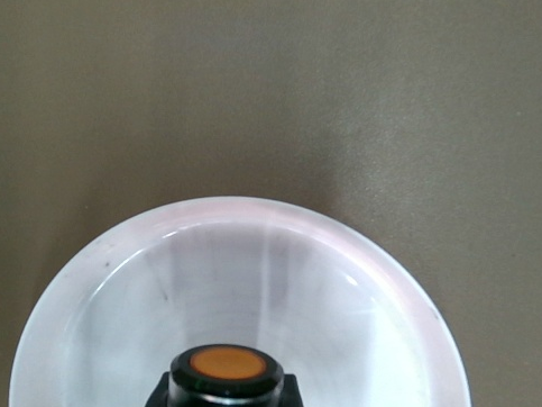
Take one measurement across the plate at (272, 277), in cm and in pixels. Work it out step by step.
True size: about 16.9 cm
Opposite edges: (32, 310), (456, 347)
Size in the image = sqrt((456 - 32)^2 + (347 - 310)^2) = 426 px
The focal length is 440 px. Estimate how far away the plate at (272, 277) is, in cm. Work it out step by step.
Distance = focal length * true size / size in the image = 440 * 16.9 / 426 = 17.5 cm
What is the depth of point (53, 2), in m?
0.176
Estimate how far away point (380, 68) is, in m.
0.171
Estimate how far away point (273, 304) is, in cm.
18.0
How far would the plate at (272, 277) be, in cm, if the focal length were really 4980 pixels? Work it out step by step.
Distance = focal length * true size / size in the image = 4980 * 16.9 / 426 = 197.6 cm
